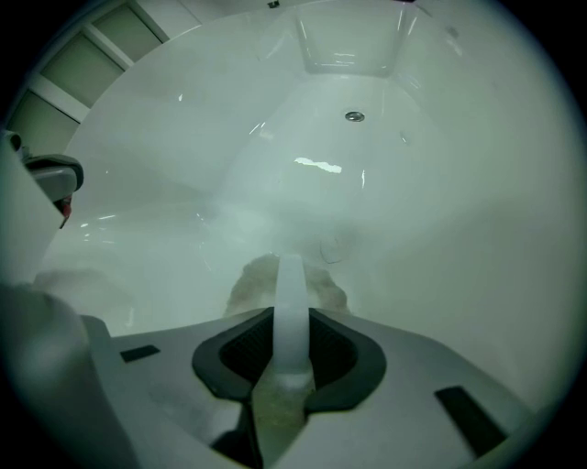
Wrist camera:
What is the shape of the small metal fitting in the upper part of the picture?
Round
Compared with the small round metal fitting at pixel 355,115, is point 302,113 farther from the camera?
Yes.
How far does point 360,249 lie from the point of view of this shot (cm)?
26.2
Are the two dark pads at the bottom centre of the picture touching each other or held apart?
The two dark pads are held apart, with a pale bar between them.
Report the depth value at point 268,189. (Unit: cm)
36.6
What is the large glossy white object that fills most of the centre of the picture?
It appears to be a bathtub.
